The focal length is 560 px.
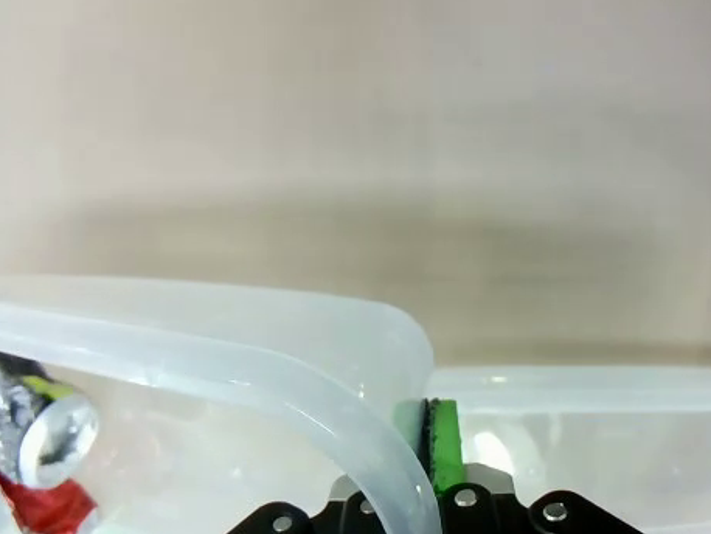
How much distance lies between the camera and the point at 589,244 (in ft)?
1.112

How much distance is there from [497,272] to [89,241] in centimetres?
30.5

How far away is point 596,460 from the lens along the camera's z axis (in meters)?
0.367

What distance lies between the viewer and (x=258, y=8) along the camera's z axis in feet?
1.139

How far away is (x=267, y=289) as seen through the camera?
0.384 meters

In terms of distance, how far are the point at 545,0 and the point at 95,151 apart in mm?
330

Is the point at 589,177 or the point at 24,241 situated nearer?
the point at 589,177

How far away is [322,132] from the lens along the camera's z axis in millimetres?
357

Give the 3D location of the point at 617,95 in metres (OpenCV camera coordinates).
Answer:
(0.159, -0.110, 0.315)

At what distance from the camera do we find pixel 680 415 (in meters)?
0.348

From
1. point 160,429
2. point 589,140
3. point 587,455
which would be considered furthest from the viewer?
point 160,429

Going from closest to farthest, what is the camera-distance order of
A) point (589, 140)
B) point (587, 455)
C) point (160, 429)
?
point (589, 140)
point (587, 455)
point (160, 429)

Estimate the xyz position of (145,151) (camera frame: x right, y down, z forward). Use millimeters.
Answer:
(-152, -84, 384)

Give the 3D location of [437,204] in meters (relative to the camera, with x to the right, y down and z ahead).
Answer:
(0.051, -0.040, 0.353)

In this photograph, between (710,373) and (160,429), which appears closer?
(710,373)

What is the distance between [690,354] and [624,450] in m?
0.085

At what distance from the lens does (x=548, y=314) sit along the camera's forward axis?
35.4cm

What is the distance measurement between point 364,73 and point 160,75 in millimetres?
146

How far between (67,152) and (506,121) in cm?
32.3

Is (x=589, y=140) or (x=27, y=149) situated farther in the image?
(x=27, y=149)

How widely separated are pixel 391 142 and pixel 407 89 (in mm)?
35

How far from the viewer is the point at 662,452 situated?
1.171 feet

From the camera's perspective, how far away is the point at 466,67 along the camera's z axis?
1.085ft
